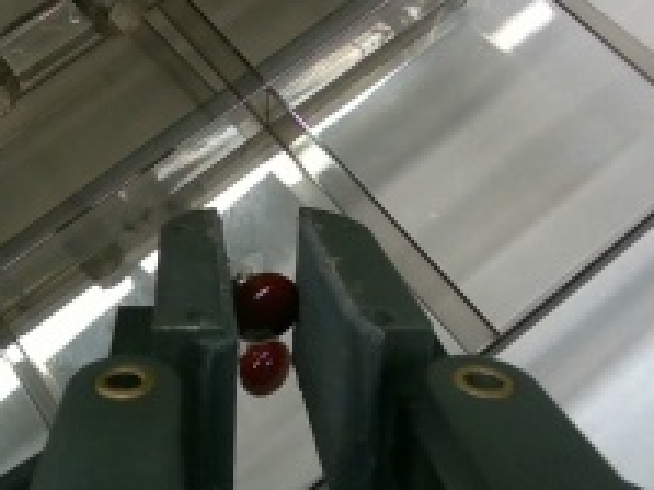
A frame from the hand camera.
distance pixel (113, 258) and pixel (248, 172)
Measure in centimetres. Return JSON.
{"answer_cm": 4.4}

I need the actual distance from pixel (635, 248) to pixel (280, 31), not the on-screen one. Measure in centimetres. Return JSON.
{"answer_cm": 11.3}

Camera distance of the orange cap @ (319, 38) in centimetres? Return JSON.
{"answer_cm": null}

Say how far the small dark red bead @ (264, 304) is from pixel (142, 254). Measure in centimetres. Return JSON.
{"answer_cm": 9.5}

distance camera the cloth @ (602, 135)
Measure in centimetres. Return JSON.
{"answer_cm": null}

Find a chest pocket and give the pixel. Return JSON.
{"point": null}

